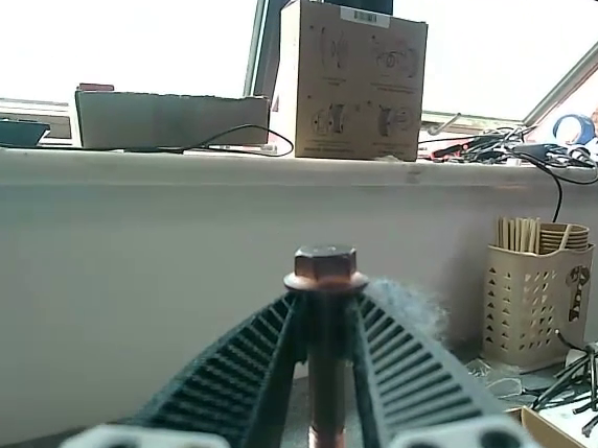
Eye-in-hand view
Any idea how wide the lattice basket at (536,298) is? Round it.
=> 14 centimeters
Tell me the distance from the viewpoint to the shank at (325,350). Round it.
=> 12 centimeters
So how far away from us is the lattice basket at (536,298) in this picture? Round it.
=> 61 centimeters
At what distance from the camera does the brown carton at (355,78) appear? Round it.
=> 60 centimeters
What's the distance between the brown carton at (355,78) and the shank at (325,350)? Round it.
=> 53 centimeters
